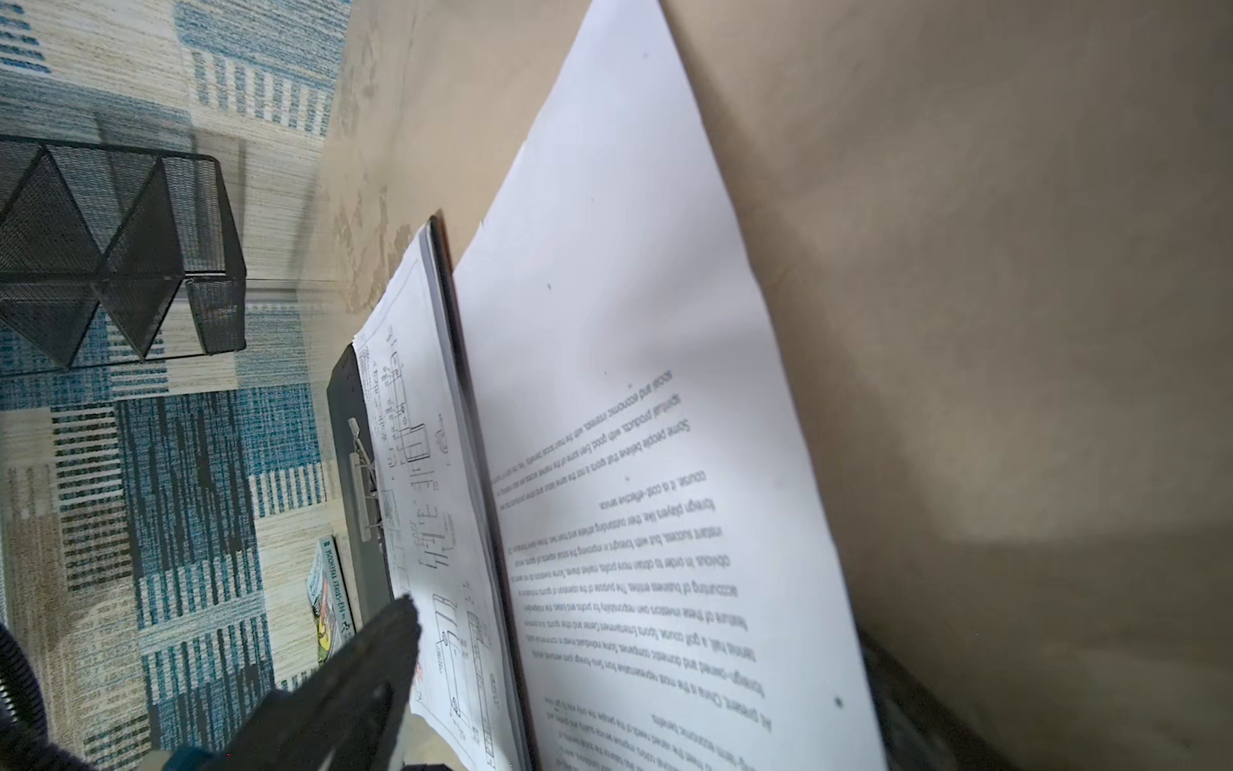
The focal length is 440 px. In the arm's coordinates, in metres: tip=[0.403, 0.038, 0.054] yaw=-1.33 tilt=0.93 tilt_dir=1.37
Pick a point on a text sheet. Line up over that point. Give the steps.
Text sheet: pixel (634, 400)
Where the gripper would land: (711, 567)
Gap right in the image ~ -0.028 m
Gap up in the image ~ 0.040 m
Image right, in the arm's axes = (cos(yaw), sin(yaw)) = (cos(-1.33), sin(-1.33)) = (0.238, -0.971)
Image up, in the arm's axes = (-sin(yaw), cos(yaw)) = (0.971, 0.238)
Move = gap right * image right + gap up * image up = -0.028 * (0.238, -0.971) + 0.040 * (0.971, 0.238) = (0.032, 0.037) m
Target = tip + move = (0.403, 0.038) + (0.032, 0.037) = (0.435, 0.075) m
Length of the move = sqrt(0.032**2 + 0.037**2) = 0.049 m
Lined up before the move (within 0.02 m)? 0.049 >= 0.02, so no
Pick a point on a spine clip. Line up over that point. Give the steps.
Spine clip: pixel (363, 480)
Where the gripper would land: (711, 567)
Gap right in the image ~ -0.386 m
Gap up in the image ~ -0.074 m (measured in the arm's xy plane; from this camera angle, the point appears above the landing spot)
Image right, in the arm's axes = (cos(yaw), sin(yaw)) = (cos(-1.33), sin(-1.33)) = (0.238, -0.971)
Image up, in the arm's axes = (-sin(yaw), cos(yaw)) = (0.971, 0.238)
Move = gap right * image right + gap up * image up = -0.386 * (0.238, -0.971) + (-0.074) * (0.971, 0.238) = (-0.164, 0.357) m
Target = tip + move = (0.403, 0.038) + (-0.164, 0.357) = (0.239, 0.395) m
Length of the move = sqrt((-0.164)**2 + 0.357**2) = 0.393 m
Lined up before the move (within 0.02 m)? 0.393 >= 0.02, so no
